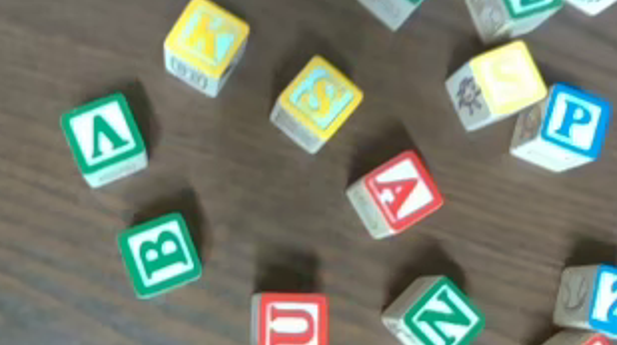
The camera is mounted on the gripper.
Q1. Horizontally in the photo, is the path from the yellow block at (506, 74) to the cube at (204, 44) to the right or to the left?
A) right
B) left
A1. B) left

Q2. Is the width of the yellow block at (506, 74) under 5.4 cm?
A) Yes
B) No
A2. A) Yes

